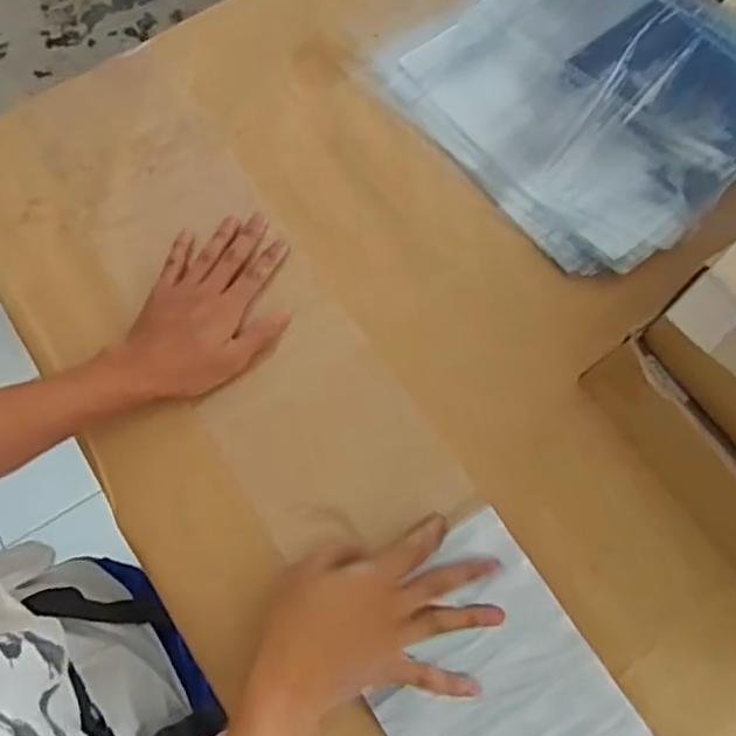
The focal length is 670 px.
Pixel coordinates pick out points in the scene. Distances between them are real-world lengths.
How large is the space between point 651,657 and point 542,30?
0.54 meters

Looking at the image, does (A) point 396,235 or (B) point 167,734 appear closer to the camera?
(B) point 167,734

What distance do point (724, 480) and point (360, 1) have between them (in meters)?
0.53

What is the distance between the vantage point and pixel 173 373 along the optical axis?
1.613 ft

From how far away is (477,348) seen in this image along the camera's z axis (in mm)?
574

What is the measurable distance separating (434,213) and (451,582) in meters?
0.30

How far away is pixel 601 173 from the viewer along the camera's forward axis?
0.57m

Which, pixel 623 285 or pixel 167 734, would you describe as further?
pixel 623 285

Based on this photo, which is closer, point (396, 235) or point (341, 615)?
point (341, 615)

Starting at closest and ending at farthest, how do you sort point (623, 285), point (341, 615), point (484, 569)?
point (341, 615)
point (484, 569)
point (623, 285)

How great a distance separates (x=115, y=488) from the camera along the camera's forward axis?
50.5cm

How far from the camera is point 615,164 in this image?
1.885 feet

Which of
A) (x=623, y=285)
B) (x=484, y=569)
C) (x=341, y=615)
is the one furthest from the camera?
(x=623, y=285)

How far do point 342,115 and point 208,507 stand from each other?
1.177 feet

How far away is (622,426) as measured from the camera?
1.717 feet

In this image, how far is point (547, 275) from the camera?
559 millimetres

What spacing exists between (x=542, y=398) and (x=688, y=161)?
0.806ft

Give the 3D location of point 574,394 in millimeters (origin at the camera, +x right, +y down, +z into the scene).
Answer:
(165, 20, 543)

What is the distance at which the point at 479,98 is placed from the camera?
59.8cm

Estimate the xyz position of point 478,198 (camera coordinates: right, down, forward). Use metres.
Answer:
(0.095, -0.148, 0.577)

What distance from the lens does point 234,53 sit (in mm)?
589

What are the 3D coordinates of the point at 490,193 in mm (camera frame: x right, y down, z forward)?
(105, -151, 575)

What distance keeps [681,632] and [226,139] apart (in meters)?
0.53
